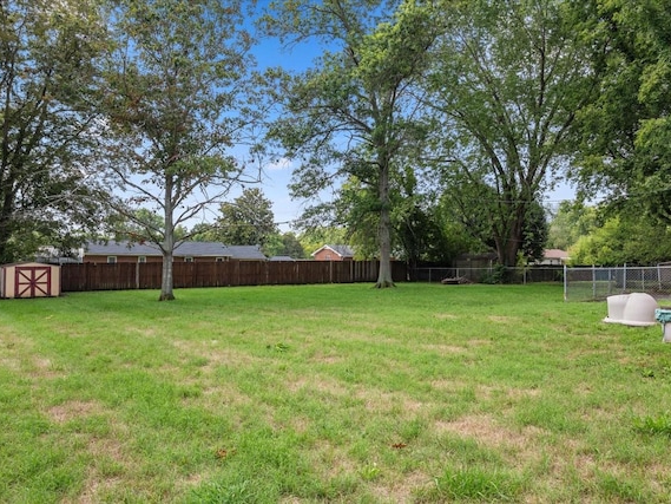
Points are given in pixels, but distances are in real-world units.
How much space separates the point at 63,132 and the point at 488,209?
66.7 ft

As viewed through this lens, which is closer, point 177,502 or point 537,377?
point 177,502

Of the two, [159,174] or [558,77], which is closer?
[159,174]

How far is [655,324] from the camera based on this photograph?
808cm

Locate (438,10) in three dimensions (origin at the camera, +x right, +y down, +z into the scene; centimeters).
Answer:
(398, -937, 1739)

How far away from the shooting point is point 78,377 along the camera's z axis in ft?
15.8

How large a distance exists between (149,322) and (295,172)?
12.3m

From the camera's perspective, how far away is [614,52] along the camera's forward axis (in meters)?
17.8

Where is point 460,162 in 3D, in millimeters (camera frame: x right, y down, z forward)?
(6441, -4616, 23119)

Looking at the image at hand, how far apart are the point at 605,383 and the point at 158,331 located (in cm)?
692

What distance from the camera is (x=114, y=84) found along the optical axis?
42.7ft

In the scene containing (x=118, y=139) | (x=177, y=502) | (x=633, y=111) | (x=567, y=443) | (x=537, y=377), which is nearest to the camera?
(x=177, y=502)

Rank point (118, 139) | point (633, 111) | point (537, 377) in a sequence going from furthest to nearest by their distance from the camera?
point (633, 111)
point (118, 139)
point (537, 377)

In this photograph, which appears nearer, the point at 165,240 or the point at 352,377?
the point at 352,377

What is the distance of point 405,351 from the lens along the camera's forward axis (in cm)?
612

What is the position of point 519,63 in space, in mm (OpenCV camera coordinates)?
(8958, -9186, 21863)

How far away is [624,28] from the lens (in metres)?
16.4

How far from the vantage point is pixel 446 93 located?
2122 cm

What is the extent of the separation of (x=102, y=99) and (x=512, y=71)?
59.7ft

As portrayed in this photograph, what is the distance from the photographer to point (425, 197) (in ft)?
76.3

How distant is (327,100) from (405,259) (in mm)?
13040

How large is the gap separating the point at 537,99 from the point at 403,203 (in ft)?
28.8

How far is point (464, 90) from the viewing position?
21.5 metres
